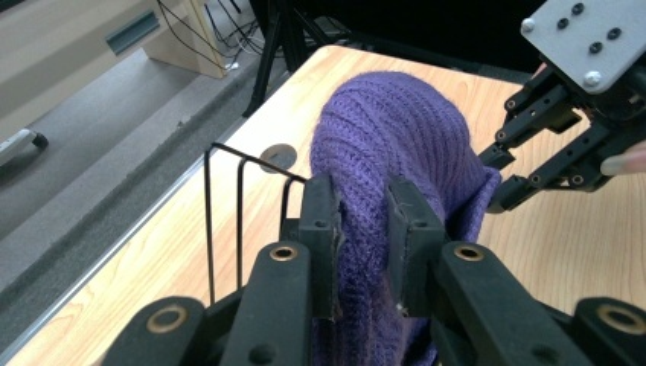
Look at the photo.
the surface at x=233, y=90 depth value - 5 feet.
camera-nearest of the purple beanie near x=386, y=160 and the surface at x=168, y=61 - The purple beanie near x=386, y=160.
depth at the surface at x=226, y=118 - 5 feet.
